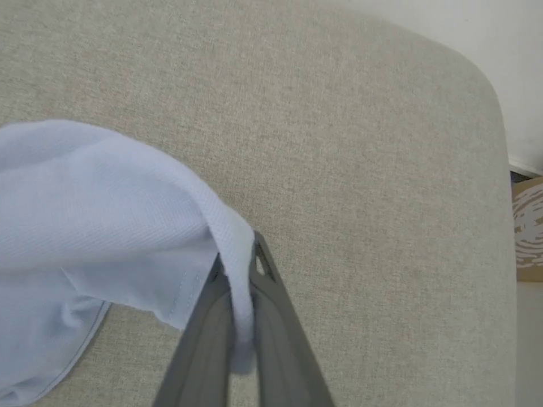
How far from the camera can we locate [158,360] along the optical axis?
15.7 cm

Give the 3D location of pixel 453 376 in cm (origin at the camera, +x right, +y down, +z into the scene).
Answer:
(14.0, 13.3, 22.2)

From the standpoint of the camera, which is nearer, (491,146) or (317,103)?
(317,103)

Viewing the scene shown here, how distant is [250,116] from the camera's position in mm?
208

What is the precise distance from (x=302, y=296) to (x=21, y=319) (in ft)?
0.534

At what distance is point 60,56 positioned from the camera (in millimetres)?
174

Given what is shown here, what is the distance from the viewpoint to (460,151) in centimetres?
27.6

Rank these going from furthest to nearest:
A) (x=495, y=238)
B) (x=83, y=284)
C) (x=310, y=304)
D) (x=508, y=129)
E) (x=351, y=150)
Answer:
(x=508, y=129), (x=495, y=238), (x=351, y=150), (x=310, y=304), (x=83, y=284)

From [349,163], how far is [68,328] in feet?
0.710

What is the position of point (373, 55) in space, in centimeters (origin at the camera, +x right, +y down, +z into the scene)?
(9.6, -14.0, 27.1)

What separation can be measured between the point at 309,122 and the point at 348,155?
0.041 metres

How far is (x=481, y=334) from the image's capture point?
0.240 metres

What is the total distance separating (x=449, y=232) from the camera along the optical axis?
0.247m

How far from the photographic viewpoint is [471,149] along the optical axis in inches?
11.22

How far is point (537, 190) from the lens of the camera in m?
0.656

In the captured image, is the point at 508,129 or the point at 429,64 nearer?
the point at 429,64

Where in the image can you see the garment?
[54,203]

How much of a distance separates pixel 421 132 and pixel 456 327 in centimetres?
16.6
